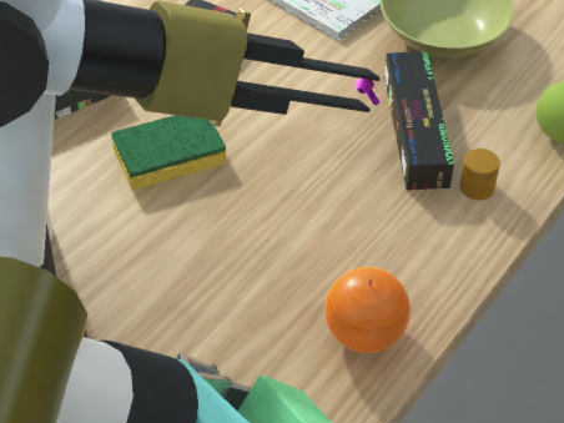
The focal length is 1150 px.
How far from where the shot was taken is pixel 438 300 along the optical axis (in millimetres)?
1088

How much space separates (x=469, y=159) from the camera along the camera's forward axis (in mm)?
1157

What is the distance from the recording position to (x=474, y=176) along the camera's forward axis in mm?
1150

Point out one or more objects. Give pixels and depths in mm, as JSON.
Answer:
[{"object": "box", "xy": [418, 121], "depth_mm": 1198}, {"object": "bowl", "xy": [446, 10], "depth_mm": 1377}, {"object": "cylinder", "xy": [479, 174], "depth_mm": 1145}, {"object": "sponge", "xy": [167, 149], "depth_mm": 1186}]

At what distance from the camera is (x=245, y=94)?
872 millimetres

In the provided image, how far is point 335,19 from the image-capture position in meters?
1.353

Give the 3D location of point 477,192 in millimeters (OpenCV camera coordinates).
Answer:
(199, -19, 1165)

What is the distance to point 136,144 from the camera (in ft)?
3.908

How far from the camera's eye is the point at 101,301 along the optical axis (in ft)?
3.567

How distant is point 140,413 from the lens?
1.965 ft
